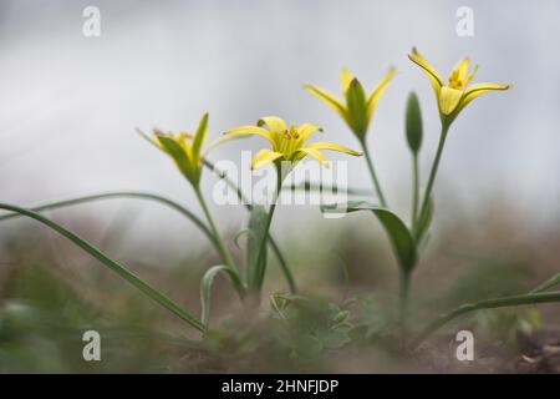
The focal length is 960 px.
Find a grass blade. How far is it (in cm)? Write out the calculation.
Position in the image: (208, 288)
Edge pixels: (200, 319), (224, 266)
Apparent size = √((224 − 200)² + (319 − 266)²) = 58 px
Real size ≈ 1.1 cm
Depth = focal length × real size / apparent size = 960 × 1.1 / 58 = 18.2 cm
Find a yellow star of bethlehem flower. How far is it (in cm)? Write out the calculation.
Position in the image: (286, 141)
Edge pixels: (224, 132), (360, 153)
Apparent size = √((360 − 224)² + (153 − 132)²) = 138 px
Real size ≈ 2.7 cm
Depth = focal length × real size / apparent size = 960 × 2.7 / 138 = 18.8 cm
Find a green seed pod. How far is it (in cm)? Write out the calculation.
Position in the image: (413, 122)
Edge pixels: (412, 91), (415, 152)
Apparent size = √((415 − 412)² + (152 − 91)²) = 61 px
Real size ≈ 1.4 cm
Depth = focal length × real size / apparent size = 960 × 1.4 / 61 = 22.0 cm
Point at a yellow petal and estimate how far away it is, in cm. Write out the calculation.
Position in the image: (332, 147)
Edge pixels: (308, 145), (361, 153)
Apparent size = √((361 − 308)² + (153 − 145)²) = 54 px
Real size ≈ 1.0 cm
Depth = focal length × real size / apparent size = 960 × 1.0 / 54 = 17.8 cm
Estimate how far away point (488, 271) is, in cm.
23.1
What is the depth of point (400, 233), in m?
0.202
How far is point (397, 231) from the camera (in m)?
0.202
